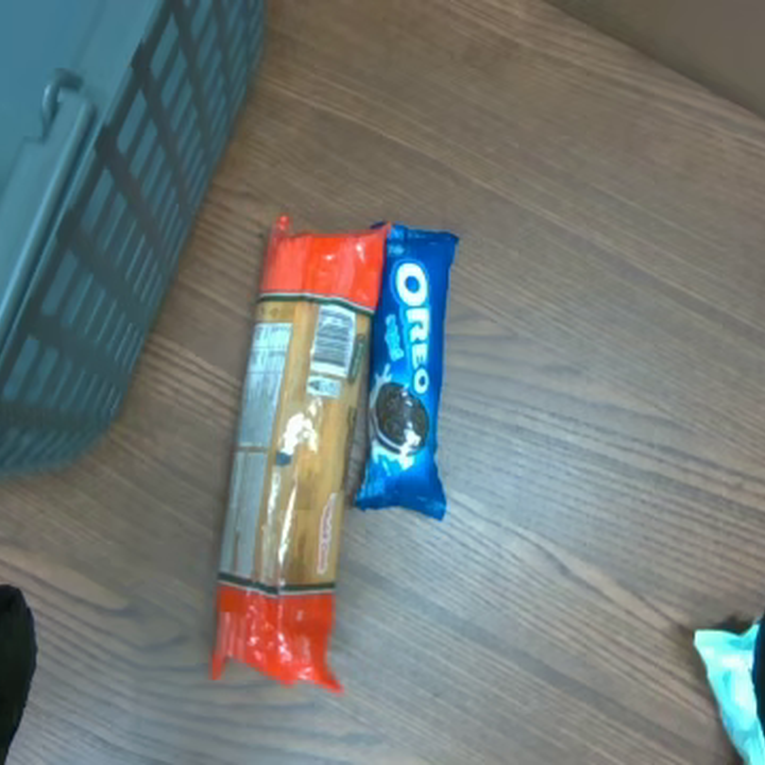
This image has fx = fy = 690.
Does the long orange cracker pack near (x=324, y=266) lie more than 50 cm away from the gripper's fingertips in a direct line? No.
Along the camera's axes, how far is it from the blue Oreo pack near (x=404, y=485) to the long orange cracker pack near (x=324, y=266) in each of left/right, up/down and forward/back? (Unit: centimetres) Left by 5.2 cm / up by 14.0 cm / forward by 0.2 cm.
